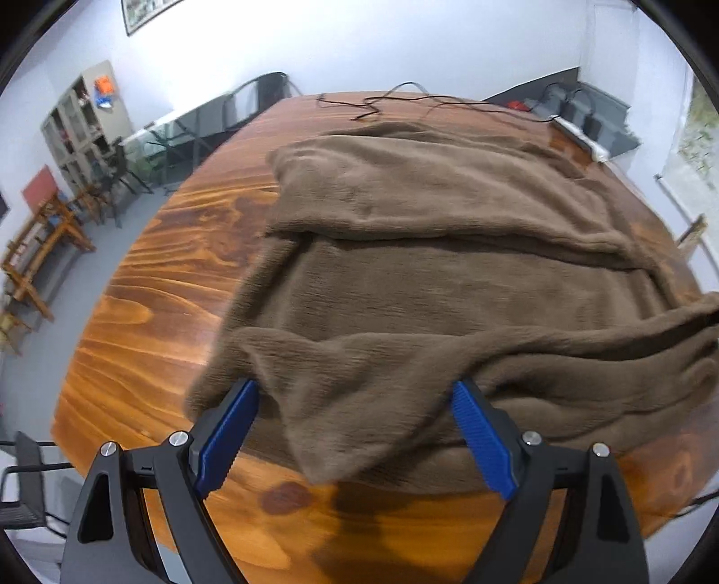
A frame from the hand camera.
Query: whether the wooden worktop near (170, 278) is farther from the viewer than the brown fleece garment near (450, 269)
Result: Yes
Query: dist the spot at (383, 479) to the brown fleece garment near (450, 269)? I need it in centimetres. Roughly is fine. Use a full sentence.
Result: Between the spot at (383, 479) and the brown fleece garment near (450, 269), the distance is 16 cm.
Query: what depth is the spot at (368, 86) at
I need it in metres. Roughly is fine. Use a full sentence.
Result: The z-distance from the camera to the spot at (368, 86) is 1.63 m.
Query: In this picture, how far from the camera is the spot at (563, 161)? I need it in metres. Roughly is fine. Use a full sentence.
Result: The camera sees the spot at (563, 161) at a depth of 0.30 m.
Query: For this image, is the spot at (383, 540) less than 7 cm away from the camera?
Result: No
